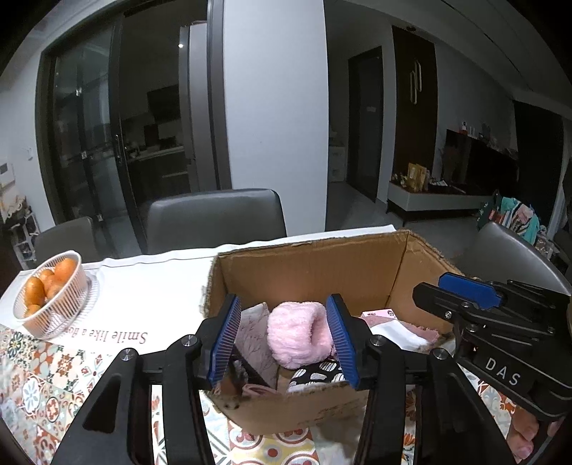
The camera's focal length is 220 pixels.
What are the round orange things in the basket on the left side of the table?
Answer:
Oranges, by the look of them
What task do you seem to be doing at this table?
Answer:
I seem to be picking items out of, or placing them into, an open box.
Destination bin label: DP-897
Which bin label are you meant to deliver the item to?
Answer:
DP-897
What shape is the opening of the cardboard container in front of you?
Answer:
Its opening is roughly rectangular.
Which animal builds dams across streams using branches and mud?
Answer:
The beaver
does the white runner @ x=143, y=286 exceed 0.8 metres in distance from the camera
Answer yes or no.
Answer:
no
